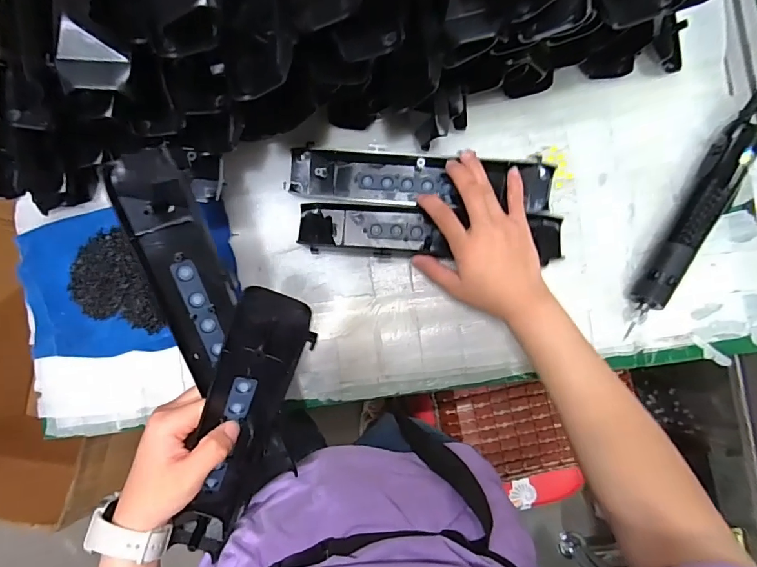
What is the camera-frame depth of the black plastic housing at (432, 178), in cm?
48.2
